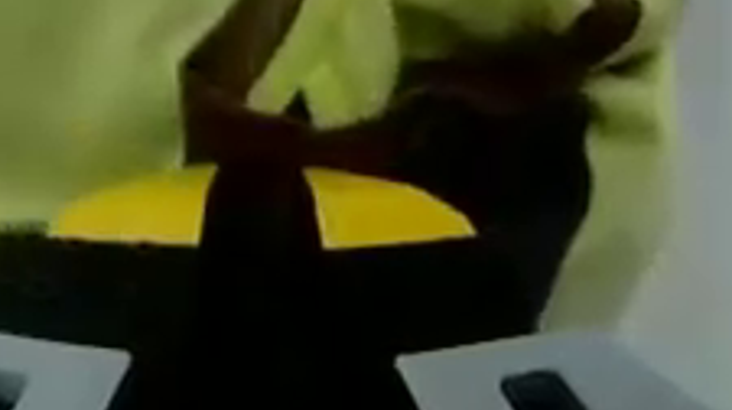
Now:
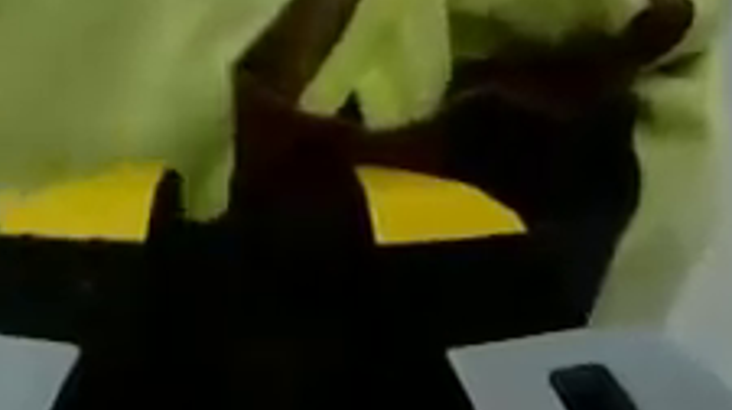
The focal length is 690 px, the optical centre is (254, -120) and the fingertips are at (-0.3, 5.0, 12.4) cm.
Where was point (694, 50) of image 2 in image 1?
[643, 51]
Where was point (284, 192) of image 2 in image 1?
[231, 193]
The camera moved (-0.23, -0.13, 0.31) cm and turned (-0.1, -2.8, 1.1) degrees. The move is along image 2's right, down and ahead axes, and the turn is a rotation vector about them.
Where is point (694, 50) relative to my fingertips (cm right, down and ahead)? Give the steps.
In image 1: (643, 51)
Lens distortion: too large to triangulate
Depth ~ 13.5 cm
Right of the camera ~ 10.4 cm
Down from the camera ~ 4.0 cm
Offset = (right, down, depth) - fingertips = (10.4, 4.0, 13.5) - (-0.3, 5.0, 12.4) = (10.7, -1.0, 1.1) cm
Between the fingers? no
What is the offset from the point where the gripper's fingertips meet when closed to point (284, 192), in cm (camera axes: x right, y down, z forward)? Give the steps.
In image 1: (231, 193)
Lens distortion: too large to triangulate
Depth ~ 10.6 cm
Right of the camera ~ 0.5 cm
Down from the camera ~ 5.2 cm
Offset = (right, down, depth) - fingertips = (0.5, 5.2, 10.6) - (-0.3, 5.0, 12.4) = (0.8, 0.2, -1.8) cm
Between the fingers? yes
